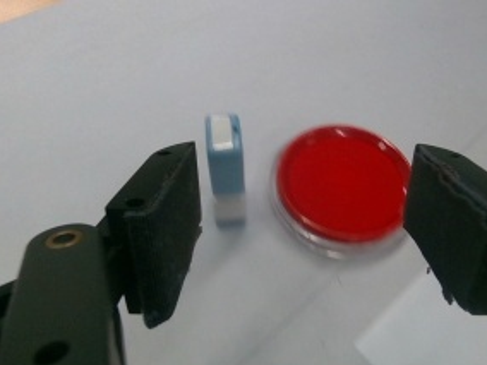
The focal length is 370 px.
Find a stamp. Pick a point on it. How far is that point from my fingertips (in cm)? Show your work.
Where the fingertips would meet: pixel (296, 189), depth ≈ 10.8 cm
Stamp: pixel (225, 168), depth ≈ 17.4 cm
Ahead = object depth − fingertip depth = 17.4 − 10.8 = 6.6 cm
Right of the fingertips ≈ -3.0 cm
Down from the fingertips ≈ -1.3 cm
Total distance = √(ahead² + right² + down²) = √(6.6² + (-3.0)² + (-1.3)²) = 7.4 cm
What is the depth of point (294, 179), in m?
0.20
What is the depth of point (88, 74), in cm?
24.7
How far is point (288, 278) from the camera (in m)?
0.18
